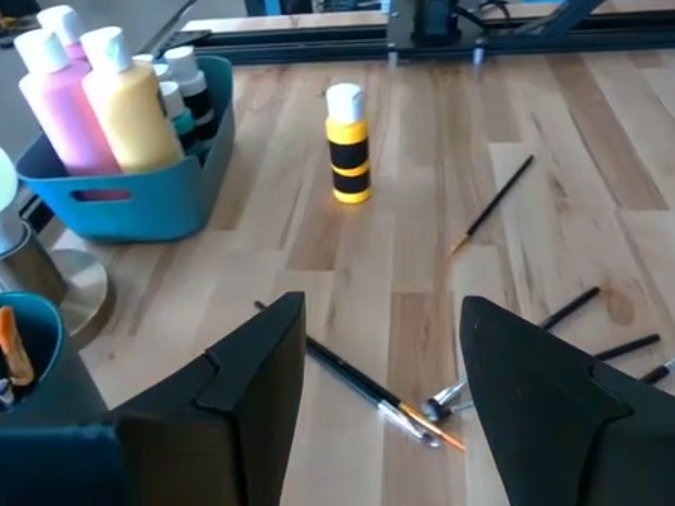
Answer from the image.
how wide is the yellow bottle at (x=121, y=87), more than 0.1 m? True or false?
False.
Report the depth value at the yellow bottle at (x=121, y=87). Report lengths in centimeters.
32.8 cm.
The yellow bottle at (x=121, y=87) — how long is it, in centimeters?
10.1 cm.
